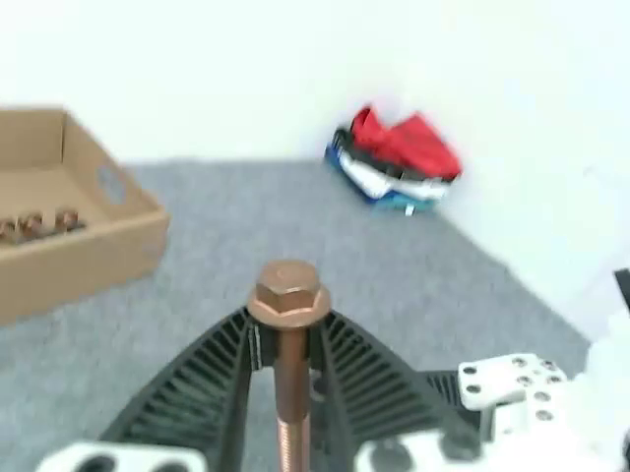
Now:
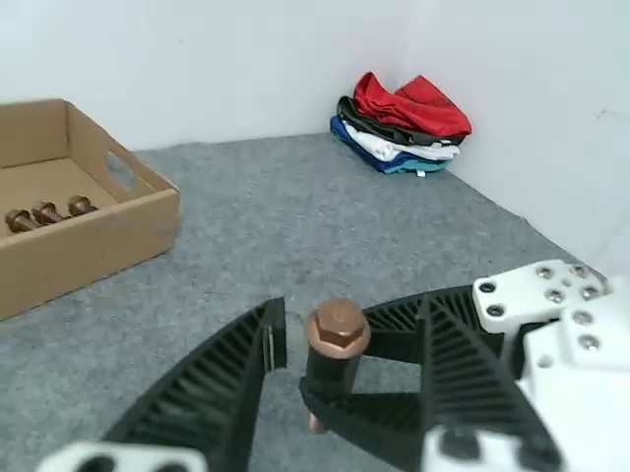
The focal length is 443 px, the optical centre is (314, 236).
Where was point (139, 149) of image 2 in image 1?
[133, 163]
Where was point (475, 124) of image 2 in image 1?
[467, 166]
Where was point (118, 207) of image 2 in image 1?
[106, 228]
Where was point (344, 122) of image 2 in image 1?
[338, 152]
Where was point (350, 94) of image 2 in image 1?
[347, 126]
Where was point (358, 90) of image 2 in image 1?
[355, 123]
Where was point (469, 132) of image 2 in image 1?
[459, 174]
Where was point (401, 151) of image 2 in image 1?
[391, 188]
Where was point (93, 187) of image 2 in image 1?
[82, 198]
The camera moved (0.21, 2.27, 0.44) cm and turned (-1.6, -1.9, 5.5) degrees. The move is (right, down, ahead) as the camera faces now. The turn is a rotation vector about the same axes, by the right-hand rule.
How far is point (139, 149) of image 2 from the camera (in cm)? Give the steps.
Match in image 1: (133, 163)
Lens distortion: small
Corrected for the turn = (133, 163) rotated by (1.6, 1.9, -5.5) degrees = (142, 168)
Shift in y = 168 - 149 = 19 px
Pixels from centre = 168 - 236 = -68 px
Depth = (focal length · move down - pixels from centre · move ahead) / shift = (443 · 2.27 - (-68) · 0.44) / 19 = (1005.61 - (-29.92)) / 19 = 1035.53 / 19 = 54.5 cm
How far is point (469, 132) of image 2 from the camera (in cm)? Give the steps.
Match in image 1: (459, 174)
Lens distortion: small
Corrected for the turn = (459, 174) rotated by (1.6, 1.9, -5.5) degrees = (469, 146)
Shift in y = 146 - 132 = 14 px
Pixels from centre = 146 - 236 = -90 px
Depth = (focal length · move down - pixels from centre · move ahead) / shift = (443 · 2.27 - (-90) · 0.44) / 14 = (1005.61 - (-39.6)) / 14 = 1045.21 / 14 = 74.7 cm
